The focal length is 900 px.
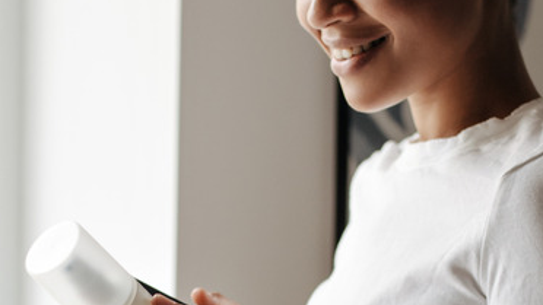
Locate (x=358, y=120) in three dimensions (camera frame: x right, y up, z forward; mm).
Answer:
(92, 34, 956)

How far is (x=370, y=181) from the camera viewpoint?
80 centimetres

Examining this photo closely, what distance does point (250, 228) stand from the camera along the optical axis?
0.89 metres

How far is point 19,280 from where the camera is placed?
1096 millimetres

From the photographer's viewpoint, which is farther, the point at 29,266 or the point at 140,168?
the point at 140,168

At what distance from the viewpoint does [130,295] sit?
58 cm

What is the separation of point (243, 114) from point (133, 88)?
0.11 m

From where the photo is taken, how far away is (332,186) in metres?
0.95

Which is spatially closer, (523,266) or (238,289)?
(523,266)

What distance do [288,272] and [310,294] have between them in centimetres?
4

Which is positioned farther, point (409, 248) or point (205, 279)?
point (205, 279)

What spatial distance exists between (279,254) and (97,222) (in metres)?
0.20

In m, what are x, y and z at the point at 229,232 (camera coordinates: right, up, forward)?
(-0.04, -0.08, 0.88)

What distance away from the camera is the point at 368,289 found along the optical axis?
669 mm

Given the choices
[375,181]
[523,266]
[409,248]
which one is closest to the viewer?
[523,266]

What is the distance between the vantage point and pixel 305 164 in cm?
93

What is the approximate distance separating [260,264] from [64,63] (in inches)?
12.3

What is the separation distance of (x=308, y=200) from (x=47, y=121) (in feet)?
1.05

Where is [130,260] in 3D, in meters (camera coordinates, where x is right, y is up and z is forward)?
(-0.14, -0.11, 0.90)

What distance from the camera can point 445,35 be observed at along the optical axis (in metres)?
0.61

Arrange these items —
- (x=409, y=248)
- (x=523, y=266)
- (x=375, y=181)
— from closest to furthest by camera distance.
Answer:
1. (x=523, y=266)
2. (x=409, y=248)
3. (x=375, y=181)

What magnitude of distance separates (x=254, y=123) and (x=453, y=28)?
0.31 meters

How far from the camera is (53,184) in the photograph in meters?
1.02
